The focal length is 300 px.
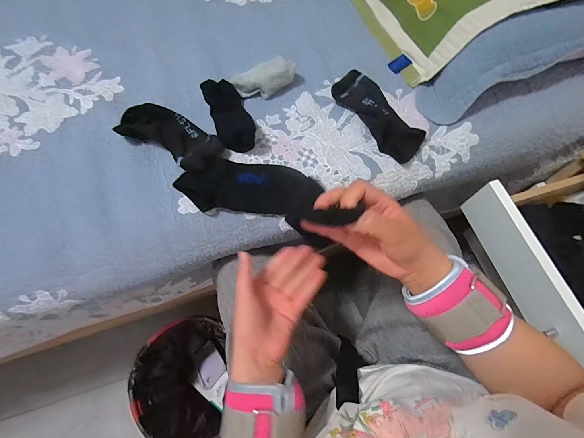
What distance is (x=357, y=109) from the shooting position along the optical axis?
20.17 inches

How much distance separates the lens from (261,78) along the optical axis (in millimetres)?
514

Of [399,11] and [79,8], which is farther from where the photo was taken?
[79,8]

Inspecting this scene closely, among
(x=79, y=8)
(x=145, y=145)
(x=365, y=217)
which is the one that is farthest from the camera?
(x=79, y=8)

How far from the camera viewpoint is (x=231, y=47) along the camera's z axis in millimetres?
586

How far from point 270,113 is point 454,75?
30.2cm

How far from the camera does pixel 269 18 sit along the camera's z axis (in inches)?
24.27

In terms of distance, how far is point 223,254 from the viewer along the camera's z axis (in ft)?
1.57

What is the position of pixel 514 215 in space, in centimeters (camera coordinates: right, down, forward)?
(36.2, -0.5, 48.9)

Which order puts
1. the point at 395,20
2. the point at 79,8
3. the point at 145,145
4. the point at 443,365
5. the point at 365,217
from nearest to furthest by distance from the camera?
1. the point at 365,217
2. the point at 443,365
3. the point at 145,145
4. the point at 395,20
5. the point at 79,8

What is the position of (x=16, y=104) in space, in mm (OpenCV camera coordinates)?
(-505, -211, 552)

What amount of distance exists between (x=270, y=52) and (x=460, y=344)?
572 mm

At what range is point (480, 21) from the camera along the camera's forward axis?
45.6 centimetres

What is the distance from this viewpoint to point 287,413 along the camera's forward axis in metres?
0.31

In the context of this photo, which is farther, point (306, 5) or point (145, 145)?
point (306, 5)

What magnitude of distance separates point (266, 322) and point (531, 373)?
0.944 feet

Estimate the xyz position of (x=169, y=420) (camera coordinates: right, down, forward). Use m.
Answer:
(-0.263, 0.432, 0.646)

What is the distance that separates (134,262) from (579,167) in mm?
791

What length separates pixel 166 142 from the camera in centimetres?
46.8

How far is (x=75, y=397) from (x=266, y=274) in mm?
889

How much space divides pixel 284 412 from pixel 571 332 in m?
0.43

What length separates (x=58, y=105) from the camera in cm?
54.8

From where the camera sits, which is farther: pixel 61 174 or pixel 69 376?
pixel 69 376
